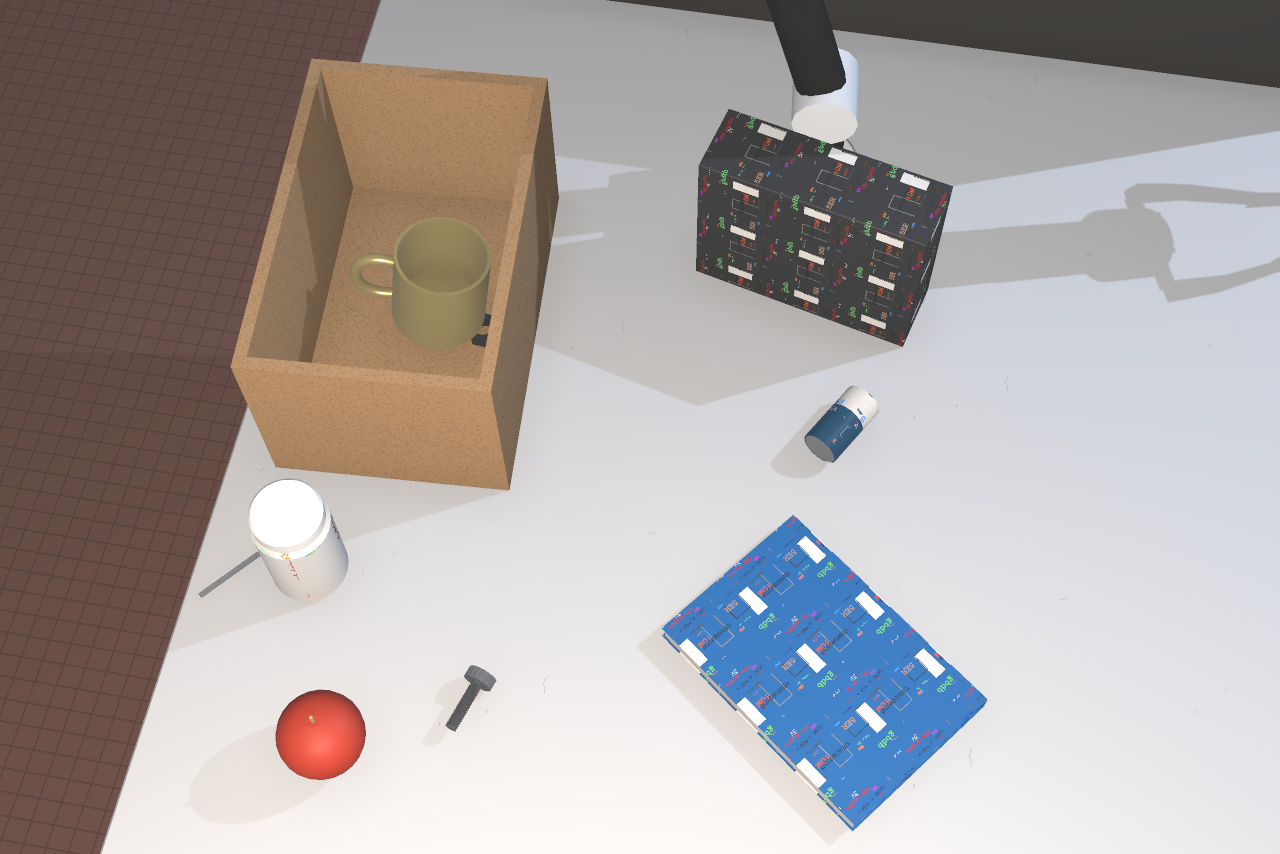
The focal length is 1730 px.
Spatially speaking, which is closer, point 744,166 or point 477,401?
point 477,401

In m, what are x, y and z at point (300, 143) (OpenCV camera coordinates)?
(-0.277, -0.231, 1.407)

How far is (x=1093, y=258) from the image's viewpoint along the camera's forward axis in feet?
5.069

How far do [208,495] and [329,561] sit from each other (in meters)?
1.038

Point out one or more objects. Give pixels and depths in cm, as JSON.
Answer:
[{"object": "book", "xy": [823, 670], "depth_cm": 134.9}, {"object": "battery", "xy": [841, 424], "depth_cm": 143.4}]

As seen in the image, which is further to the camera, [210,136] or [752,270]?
[210,136]

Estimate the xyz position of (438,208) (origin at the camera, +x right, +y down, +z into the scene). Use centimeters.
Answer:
(-18.4, -20.0, 157.8)

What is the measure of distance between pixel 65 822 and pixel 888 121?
52.09 inches

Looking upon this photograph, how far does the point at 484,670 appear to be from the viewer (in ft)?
4.419

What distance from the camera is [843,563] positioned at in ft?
4.565

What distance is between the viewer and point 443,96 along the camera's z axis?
1.456 m

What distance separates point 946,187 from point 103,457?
55.35 inches

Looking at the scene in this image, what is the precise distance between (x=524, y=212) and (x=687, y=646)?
0.368 meters

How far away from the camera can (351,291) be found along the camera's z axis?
5.043 feet

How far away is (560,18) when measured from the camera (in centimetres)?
168.5

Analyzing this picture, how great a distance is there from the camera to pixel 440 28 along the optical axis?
1.681 m

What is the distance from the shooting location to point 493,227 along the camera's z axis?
5.141 feet
